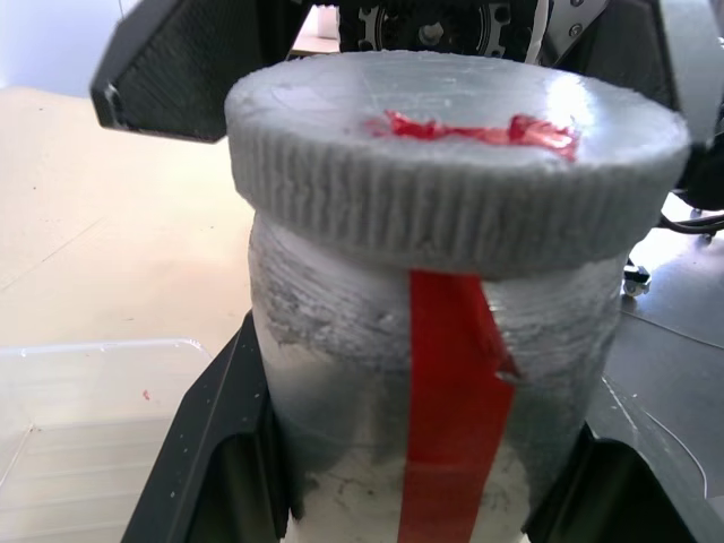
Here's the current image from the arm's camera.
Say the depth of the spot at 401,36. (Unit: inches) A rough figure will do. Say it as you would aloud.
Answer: Five inches
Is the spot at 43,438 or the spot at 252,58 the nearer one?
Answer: The spot at 252,58
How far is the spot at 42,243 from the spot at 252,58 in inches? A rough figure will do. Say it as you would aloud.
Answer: Thirteen inches
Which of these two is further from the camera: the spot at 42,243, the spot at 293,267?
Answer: The spot at 42,243
